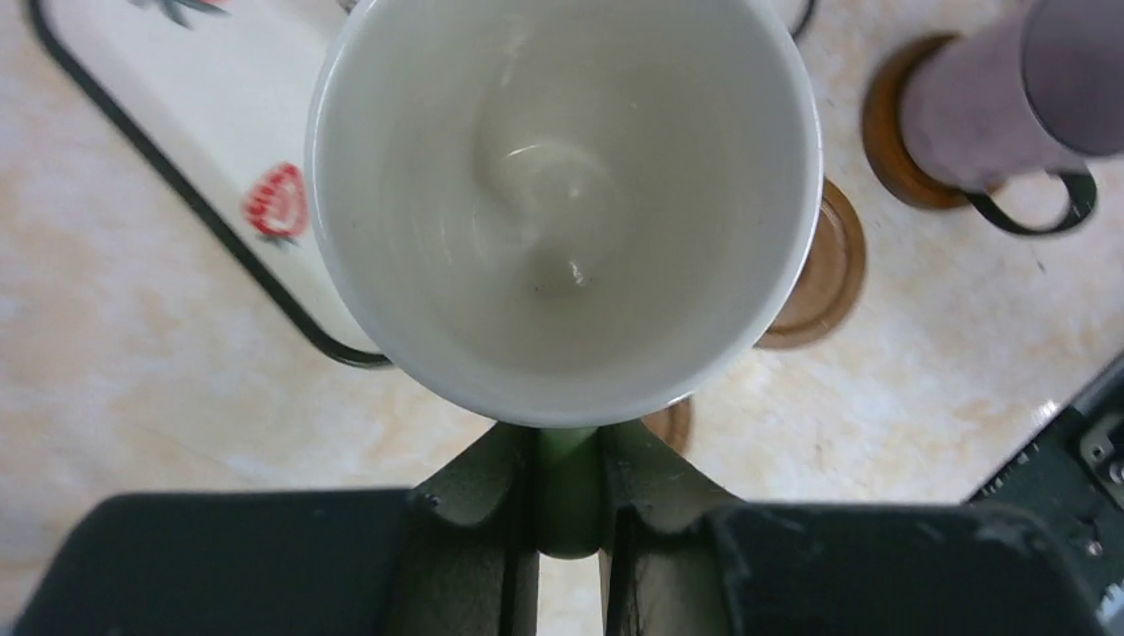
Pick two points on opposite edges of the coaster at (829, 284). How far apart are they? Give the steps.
Physical size: about 8.9 cm
Edge pixels: (797, 345), (853, 210)
Size in pixels = sqrt((853 - 797)^2 + (345 - 210)^2) = 146 px
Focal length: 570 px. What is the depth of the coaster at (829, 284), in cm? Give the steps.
Distance = focal length * physical size / size in pixels = 570 * 8.9 / 146 = 34.7 cm
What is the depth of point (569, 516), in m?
0.102
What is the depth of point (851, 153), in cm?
35.3
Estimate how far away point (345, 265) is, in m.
0.089
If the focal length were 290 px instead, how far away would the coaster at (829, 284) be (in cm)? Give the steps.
Distance = focal length * physical size / size in pixels = 290 * 8.9 / 146 = 17.7 cm
